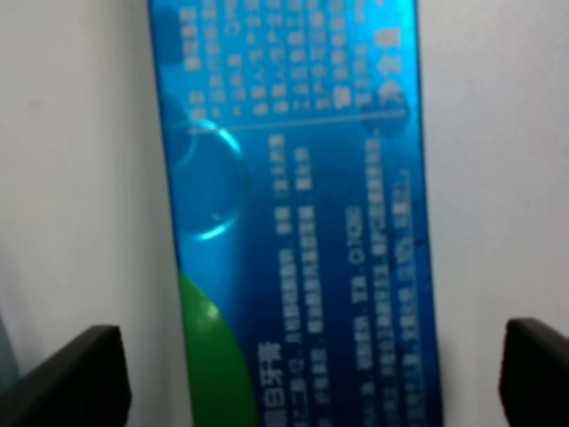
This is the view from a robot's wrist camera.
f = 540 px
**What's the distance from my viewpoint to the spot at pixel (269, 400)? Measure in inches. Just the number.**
3.5

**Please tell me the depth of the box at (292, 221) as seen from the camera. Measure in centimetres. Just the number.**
8.5

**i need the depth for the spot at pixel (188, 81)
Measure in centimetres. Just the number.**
8.3

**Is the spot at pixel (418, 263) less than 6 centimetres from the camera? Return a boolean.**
false

